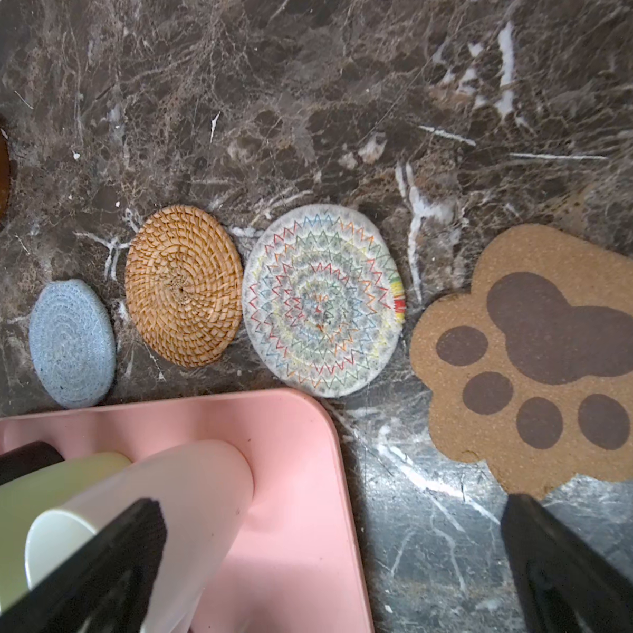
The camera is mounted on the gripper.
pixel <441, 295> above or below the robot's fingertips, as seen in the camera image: Above.
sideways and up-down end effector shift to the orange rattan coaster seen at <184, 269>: 106 millimetres to the left; 3 millimetres up.
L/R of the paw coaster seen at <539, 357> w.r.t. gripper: Right.
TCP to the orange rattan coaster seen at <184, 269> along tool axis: 173 millimetres.
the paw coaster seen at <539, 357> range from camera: 173 millimetres.
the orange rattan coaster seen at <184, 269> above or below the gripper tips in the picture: Above.
